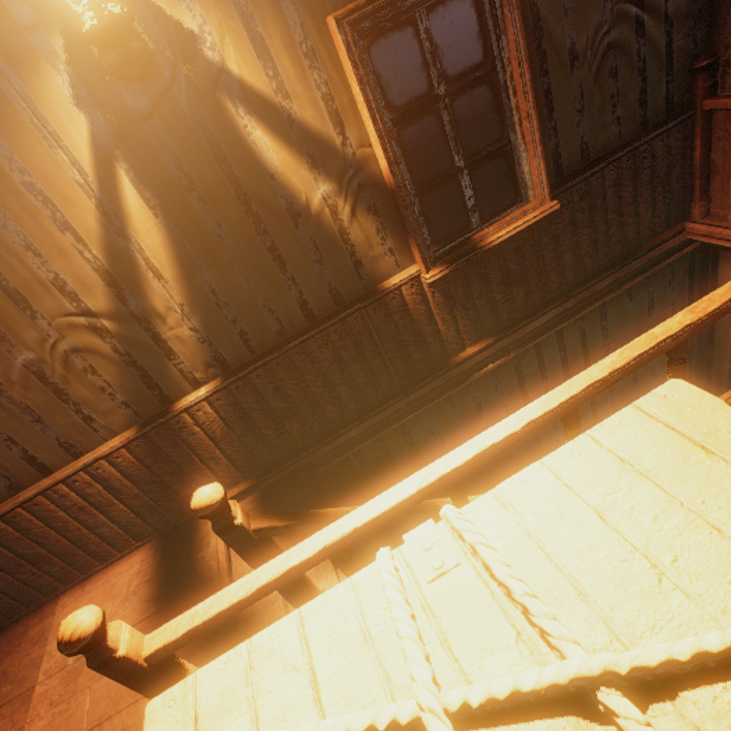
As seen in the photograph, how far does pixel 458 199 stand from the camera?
366 centimetres

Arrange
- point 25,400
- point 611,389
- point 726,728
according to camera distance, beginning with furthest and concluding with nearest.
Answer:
point 611,389 > point 25,400 > point 726,728

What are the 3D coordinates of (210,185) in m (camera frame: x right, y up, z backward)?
(-0.86, 0.99, -2.48)

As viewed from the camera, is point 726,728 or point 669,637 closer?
point 726,728

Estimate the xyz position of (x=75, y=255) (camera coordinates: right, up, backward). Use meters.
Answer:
(-1.57, 0.59, -2.39)

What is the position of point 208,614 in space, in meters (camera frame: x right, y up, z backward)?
(-0.56, -0.89, -1.54)

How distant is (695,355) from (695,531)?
4.33 m

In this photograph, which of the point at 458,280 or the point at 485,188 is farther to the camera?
the point at 485,188

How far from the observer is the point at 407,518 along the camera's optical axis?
2179 mm

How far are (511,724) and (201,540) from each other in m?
2.63

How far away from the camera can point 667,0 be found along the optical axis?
2.91 meters

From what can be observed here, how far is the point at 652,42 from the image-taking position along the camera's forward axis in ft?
9.84

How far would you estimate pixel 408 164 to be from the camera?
3404 mm

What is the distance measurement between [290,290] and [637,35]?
274 centimetres

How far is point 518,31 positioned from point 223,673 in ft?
11.0

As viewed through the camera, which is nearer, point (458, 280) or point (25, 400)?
point (25, 400)

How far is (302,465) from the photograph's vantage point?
11.2 feet

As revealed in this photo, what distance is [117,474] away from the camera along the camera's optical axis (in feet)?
9.79

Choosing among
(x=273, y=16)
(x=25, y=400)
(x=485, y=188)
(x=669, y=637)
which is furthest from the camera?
(x=485, y=188)

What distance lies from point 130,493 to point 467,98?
12.3ft

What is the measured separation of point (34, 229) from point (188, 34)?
124cm

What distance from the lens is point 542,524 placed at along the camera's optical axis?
131cm

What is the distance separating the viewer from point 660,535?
1170 millimetres
